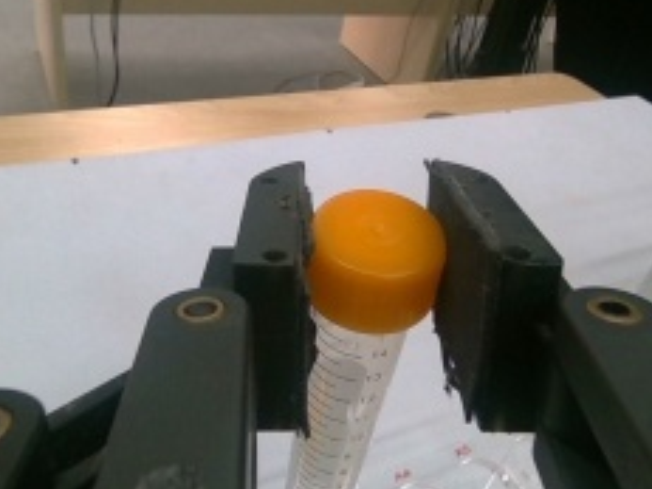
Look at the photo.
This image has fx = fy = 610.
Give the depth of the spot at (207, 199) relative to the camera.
Maybe 0.401 m.
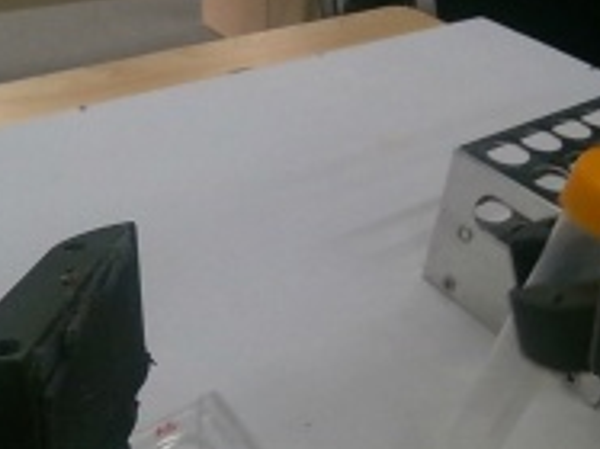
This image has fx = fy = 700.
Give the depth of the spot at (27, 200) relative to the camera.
Maybe 0.372 m.
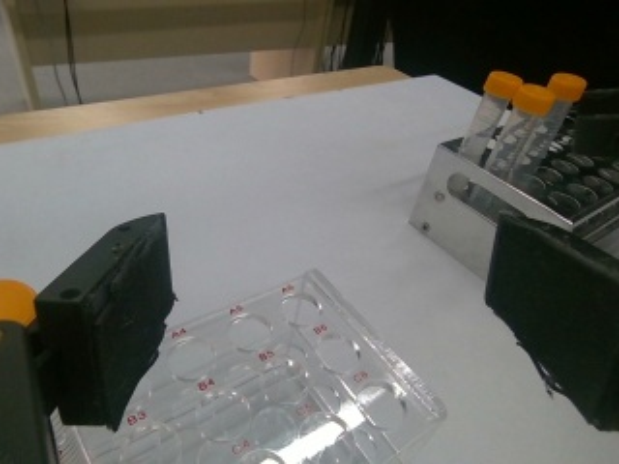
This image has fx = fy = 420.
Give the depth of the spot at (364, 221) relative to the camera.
Maybe 0.345 m.
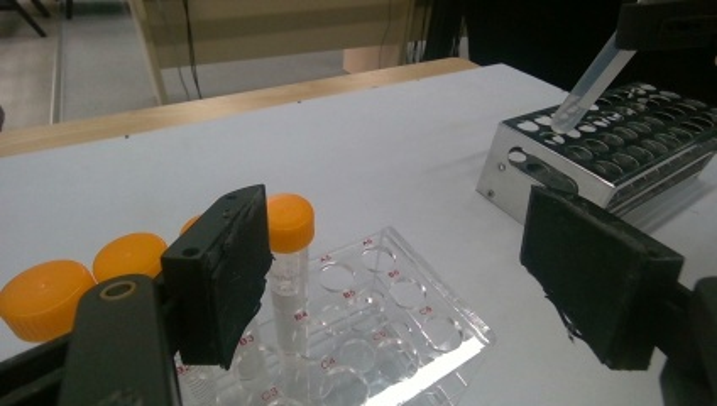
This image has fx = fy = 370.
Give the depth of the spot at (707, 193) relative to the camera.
Maybe 0.376 m.
